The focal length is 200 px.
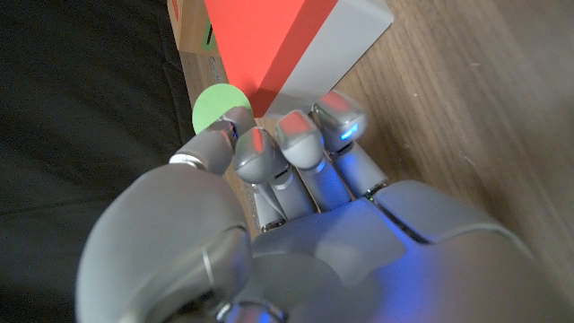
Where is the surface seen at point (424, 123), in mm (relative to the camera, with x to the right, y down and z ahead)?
(96, -27, 135)

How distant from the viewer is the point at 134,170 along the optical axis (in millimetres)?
529

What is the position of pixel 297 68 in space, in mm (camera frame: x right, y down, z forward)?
(11, -67, 147)

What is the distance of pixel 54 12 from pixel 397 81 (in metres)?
0.892

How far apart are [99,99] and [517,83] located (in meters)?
0.766

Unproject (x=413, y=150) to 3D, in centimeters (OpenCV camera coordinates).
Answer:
(9.3, -1.1, 14.3)

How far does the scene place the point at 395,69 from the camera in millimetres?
145

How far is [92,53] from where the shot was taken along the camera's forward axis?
569 mm

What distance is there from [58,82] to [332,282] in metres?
0.772

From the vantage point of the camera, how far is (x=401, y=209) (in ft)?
0.231

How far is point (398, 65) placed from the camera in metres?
0.144

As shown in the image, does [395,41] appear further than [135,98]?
No

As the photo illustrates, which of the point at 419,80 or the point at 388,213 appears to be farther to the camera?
the point at 419,80

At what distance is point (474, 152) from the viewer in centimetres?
11.7

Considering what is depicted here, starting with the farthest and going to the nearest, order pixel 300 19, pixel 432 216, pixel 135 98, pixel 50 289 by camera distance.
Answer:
1. pixel 135 98
2. pixel 50 289
3. pixel 300 19
4. pixel 432 216

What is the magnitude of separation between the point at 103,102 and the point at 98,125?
0.215ft

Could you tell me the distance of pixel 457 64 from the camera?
11.8 cm

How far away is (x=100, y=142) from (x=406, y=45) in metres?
0.666

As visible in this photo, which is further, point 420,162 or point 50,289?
point 50,289

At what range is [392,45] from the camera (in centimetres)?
14.5

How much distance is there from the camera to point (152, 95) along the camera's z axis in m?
0.614

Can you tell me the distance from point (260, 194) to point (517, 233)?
0.461 ft

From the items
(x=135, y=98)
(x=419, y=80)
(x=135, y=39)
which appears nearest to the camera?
(x=419, y=80)
